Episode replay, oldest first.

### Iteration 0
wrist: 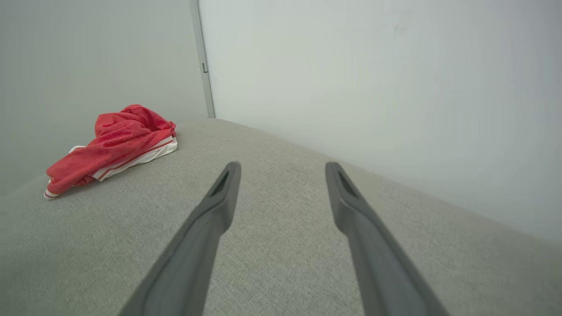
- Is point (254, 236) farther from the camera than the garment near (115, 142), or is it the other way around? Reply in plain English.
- The garment near (115, 142) is further away.

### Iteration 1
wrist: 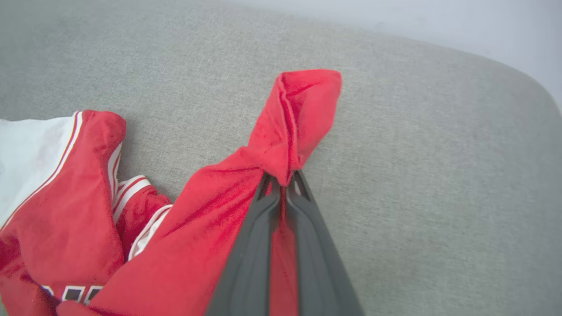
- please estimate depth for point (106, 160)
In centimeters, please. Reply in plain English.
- Somewhere near 17.9cm.

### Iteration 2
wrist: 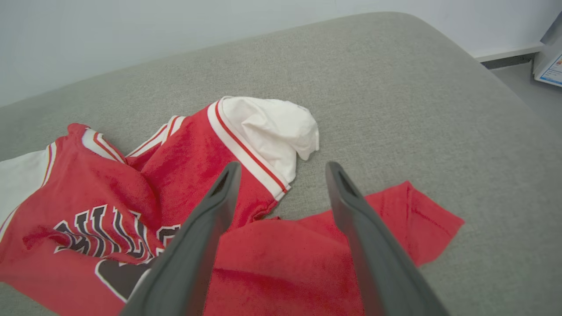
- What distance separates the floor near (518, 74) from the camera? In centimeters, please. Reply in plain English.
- Maybe 60.7cm.

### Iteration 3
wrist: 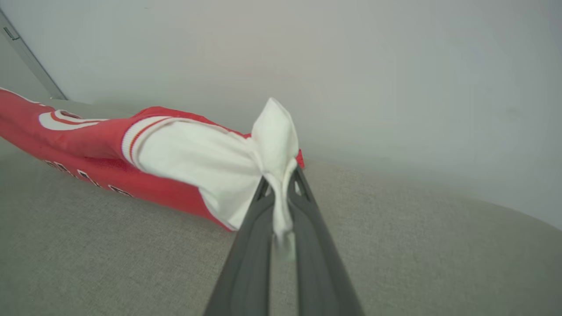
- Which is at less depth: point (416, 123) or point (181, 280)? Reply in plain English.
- I'd say point (181, 280).
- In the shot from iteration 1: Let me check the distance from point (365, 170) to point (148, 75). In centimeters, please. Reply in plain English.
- The distance is about 25.8cm.
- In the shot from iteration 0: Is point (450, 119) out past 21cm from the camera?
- yes
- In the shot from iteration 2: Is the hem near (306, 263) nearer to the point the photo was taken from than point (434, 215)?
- yes
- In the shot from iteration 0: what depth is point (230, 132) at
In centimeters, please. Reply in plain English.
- 55.8cm from the camera.
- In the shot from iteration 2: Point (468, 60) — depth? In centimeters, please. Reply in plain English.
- It's about 26.8cm away.
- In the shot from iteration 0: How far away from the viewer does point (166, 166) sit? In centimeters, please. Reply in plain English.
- 39.6cm from the camera.
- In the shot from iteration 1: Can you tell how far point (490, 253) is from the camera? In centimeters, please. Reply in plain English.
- It's about 18.4cm away.
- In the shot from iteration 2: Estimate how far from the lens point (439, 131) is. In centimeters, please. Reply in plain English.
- It's about 20.6cm away.
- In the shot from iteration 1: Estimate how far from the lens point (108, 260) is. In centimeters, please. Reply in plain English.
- It's 14.6cm away.
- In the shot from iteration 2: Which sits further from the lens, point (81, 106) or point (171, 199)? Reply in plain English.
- Point (81, 106), by depth.
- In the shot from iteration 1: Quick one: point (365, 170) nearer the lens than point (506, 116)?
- yes
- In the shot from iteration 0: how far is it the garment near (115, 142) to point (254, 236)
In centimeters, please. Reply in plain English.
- About 28.3cm, straight-line.
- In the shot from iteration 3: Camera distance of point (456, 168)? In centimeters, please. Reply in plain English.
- Approximately 41.0cm.
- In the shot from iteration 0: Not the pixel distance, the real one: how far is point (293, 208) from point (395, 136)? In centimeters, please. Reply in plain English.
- Looks like 34.6cm.
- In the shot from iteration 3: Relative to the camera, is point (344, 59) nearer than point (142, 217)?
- no
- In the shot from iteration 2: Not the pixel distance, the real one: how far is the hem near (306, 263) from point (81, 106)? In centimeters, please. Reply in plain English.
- Estimated: 41.4cm.
